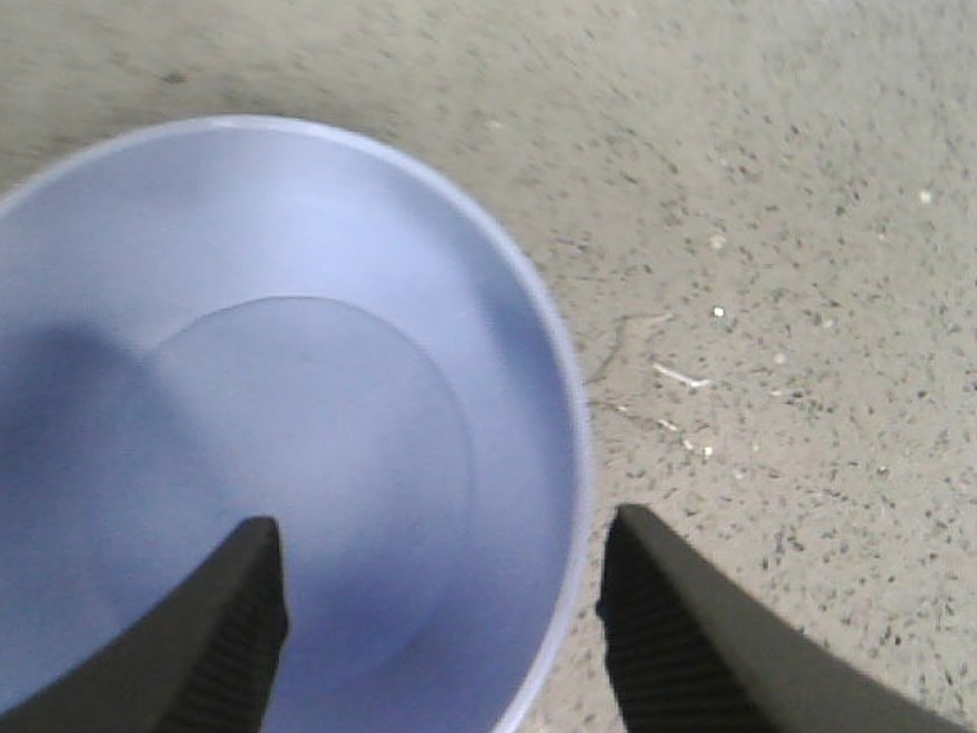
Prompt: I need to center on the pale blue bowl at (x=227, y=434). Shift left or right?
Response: Left

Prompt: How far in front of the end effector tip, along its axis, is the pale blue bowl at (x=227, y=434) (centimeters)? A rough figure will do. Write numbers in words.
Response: Eleven centimetres

